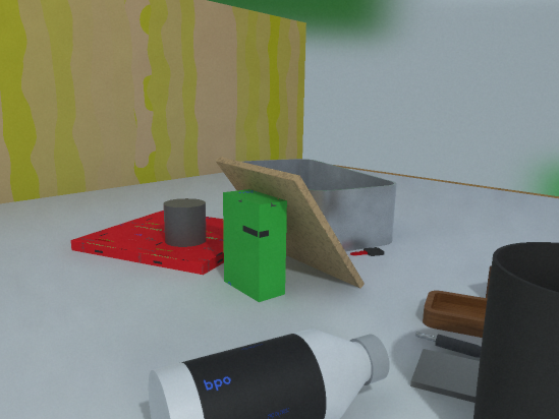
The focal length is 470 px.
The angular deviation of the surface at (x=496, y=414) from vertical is 1 deg.
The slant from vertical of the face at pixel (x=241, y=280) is 0 deg.
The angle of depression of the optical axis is 14 deg.
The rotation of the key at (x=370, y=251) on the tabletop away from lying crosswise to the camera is 17 deg.
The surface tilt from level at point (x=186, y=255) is 2 deg.
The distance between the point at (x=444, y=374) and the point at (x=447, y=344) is 42 mm.
